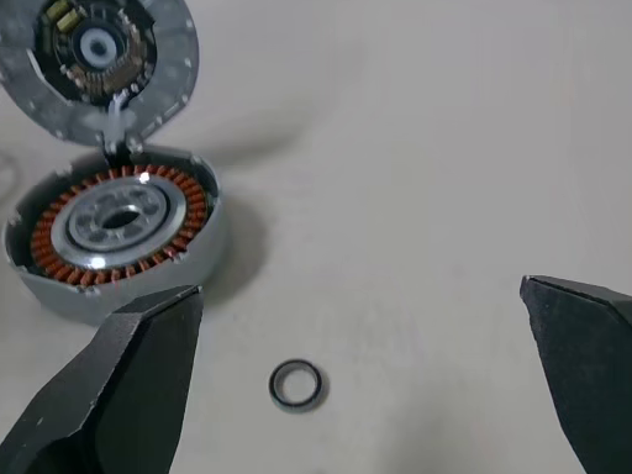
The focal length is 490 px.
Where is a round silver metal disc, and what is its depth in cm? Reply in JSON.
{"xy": [124, 219], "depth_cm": 22.0}
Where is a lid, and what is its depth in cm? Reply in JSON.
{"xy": [91, 35], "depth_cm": 22.3}
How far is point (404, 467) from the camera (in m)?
0.154
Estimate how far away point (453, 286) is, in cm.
21.0
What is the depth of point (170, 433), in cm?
8.3
